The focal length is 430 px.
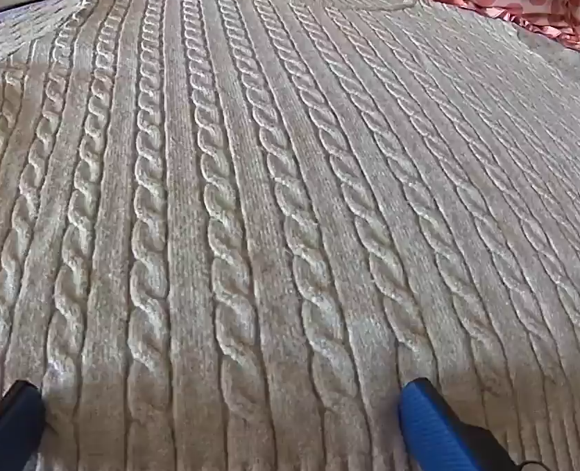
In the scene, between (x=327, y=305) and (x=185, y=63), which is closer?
(x=327, y=305)

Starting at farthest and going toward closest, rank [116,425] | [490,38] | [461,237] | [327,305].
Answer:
1. [490,38]
2. [461,237]
3. [327,305]
4. [116,425]

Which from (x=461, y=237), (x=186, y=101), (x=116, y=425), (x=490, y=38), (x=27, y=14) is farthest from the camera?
(x=490, y=38)

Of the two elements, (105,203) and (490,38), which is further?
(490,38)

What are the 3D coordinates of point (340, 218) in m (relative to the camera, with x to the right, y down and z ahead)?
(0.018, -0.006, 0.155)

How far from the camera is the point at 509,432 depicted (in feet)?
0.35

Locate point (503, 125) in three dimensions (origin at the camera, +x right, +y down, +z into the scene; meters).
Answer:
(0.129, -0.067, 0.227)

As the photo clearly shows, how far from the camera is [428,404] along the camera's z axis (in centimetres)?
9.5

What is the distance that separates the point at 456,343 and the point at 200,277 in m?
0.08

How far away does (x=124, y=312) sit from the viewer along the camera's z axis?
118mm

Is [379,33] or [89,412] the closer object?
[89,412]

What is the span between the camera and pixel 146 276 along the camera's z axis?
0.420 feet

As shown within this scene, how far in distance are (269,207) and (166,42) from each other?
0.16m

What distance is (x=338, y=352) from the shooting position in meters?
0.12

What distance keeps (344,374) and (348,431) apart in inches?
0.66

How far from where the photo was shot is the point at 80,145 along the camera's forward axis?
0.17 m

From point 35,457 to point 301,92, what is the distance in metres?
0.20

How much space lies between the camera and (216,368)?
0.364 feet

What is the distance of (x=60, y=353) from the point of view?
0.11 metres

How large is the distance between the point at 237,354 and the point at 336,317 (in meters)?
0.03

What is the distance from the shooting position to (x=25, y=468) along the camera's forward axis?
0.08 metres

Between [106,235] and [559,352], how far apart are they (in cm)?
16.5

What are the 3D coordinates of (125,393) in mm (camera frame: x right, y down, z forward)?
(-43, 42, 102)
